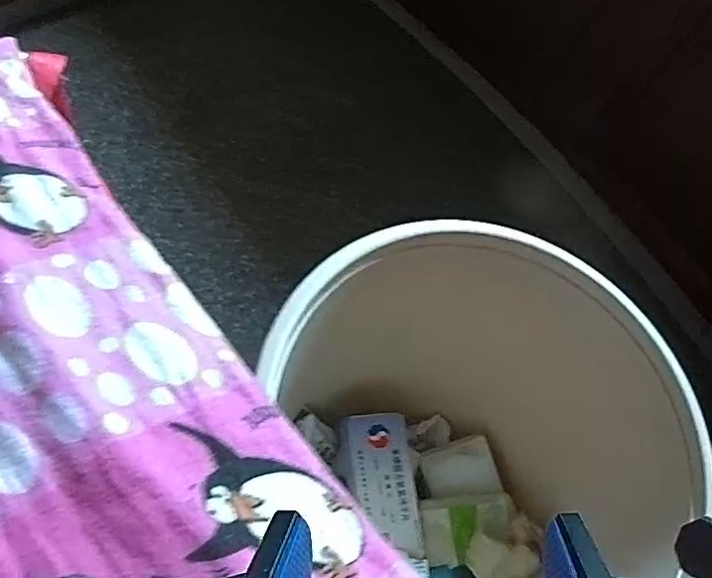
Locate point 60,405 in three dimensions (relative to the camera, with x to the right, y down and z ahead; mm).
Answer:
(-85, 30, 159)

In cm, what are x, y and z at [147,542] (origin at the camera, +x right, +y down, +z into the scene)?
(-5.5, 6.3, 14.2)

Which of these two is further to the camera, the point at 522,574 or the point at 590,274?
the point at 522,574

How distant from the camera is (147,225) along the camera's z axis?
85.8 cm

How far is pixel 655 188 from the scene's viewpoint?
0.934m

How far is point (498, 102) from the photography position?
3.718ft

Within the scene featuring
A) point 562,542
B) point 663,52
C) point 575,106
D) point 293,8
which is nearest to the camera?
point 562,542

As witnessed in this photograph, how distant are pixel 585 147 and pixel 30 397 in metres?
1.031

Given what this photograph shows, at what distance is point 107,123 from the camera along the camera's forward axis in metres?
0.948

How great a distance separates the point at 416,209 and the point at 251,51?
1.543 ft

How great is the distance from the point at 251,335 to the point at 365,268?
0.496m

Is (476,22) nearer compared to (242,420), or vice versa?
(242,420)

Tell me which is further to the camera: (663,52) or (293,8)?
(293,8)

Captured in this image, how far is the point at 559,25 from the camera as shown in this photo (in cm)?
94.7

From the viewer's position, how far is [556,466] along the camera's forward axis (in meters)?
0.437

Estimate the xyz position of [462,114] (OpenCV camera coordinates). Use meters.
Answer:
(0.197, -0.341, 1.144)

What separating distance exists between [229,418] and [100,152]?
86.9 centimetres

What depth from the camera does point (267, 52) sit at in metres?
1.126

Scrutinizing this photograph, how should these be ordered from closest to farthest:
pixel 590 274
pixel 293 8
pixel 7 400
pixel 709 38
pixel 7 400
pixel 590 274
pixel 709 38
pixel 293 8

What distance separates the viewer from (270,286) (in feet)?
2.781

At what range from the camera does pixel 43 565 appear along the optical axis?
134 millimetres

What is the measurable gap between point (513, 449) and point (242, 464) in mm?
356

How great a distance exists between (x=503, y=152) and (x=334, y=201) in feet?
1.191
